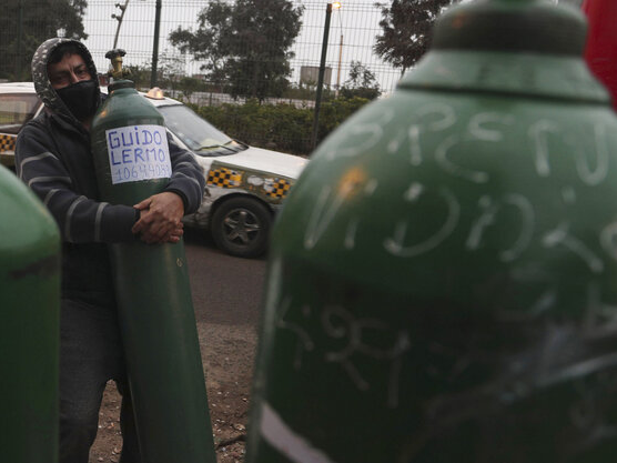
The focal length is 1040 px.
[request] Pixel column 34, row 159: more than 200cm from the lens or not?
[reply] yes
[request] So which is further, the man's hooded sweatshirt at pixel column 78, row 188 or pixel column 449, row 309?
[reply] the man's hooded sweatshirt at pixel column 78, row 188
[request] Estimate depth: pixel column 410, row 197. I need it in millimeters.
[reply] 1797mm
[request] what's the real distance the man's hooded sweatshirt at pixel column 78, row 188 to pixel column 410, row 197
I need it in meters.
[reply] 1.666m
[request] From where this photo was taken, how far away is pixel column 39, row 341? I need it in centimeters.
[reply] 215.5cm
